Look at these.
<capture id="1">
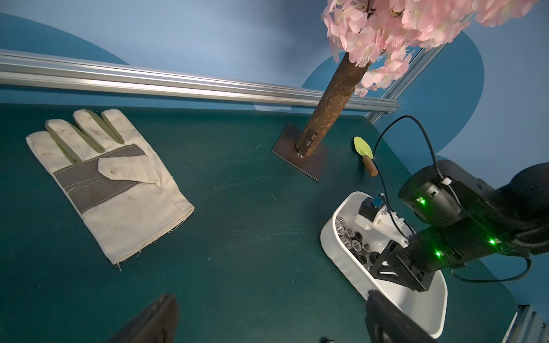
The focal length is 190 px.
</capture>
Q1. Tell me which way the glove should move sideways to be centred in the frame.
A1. Right.

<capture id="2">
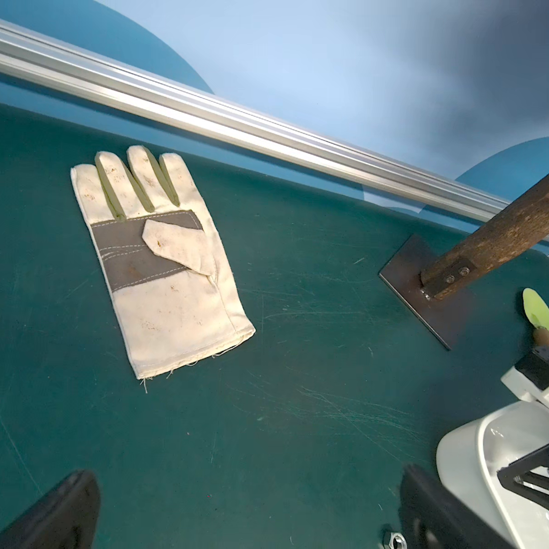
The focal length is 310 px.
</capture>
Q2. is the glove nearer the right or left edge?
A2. Left.

